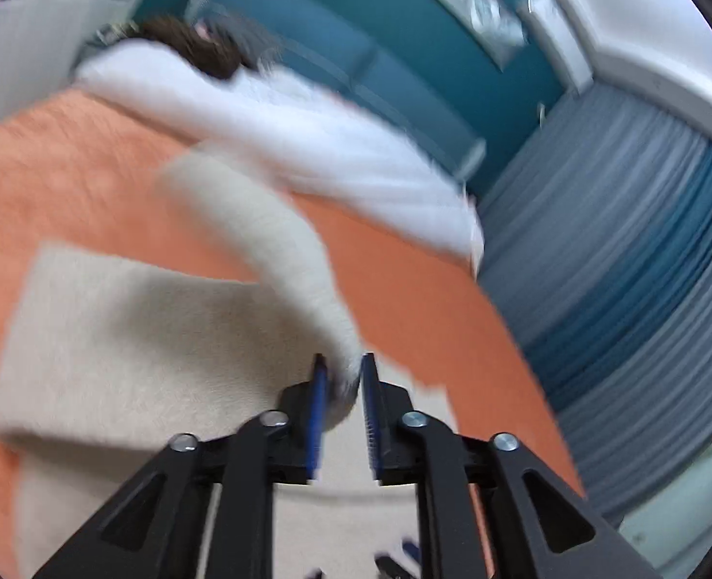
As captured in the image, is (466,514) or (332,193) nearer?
(466,514)

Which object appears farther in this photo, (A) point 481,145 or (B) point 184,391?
(A) point 481,145

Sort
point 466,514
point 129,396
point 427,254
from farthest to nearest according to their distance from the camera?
point 427,254
point 129,396
point 466,514

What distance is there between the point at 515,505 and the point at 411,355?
527mm

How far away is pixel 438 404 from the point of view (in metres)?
0.497

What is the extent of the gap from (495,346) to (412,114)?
1.342 m

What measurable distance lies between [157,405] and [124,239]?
219 millimetres

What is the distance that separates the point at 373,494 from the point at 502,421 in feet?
1.640

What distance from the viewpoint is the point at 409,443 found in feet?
0.249

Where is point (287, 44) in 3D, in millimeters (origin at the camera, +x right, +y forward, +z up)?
(-333, 1100, 1223)

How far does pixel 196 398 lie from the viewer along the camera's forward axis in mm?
237

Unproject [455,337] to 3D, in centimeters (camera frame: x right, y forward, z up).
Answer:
(27.4, 78.6, -13.3)

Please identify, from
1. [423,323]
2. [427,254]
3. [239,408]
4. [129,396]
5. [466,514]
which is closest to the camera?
[466,514]

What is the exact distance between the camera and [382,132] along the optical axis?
3.773 feet

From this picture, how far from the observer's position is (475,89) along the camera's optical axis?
148.0 cm

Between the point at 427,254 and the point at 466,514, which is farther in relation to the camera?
the point at 427,254

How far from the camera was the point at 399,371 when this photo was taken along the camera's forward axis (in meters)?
0.498

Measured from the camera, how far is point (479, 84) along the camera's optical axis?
1.464 meters

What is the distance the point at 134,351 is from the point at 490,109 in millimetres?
2169

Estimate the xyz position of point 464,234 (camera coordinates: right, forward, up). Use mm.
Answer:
(507, 1321, 255)

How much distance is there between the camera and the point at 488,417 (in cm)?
60.3

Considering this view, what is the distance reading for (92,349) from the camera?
7.45 inches

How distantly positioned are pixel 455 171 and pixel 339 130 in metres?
1.236
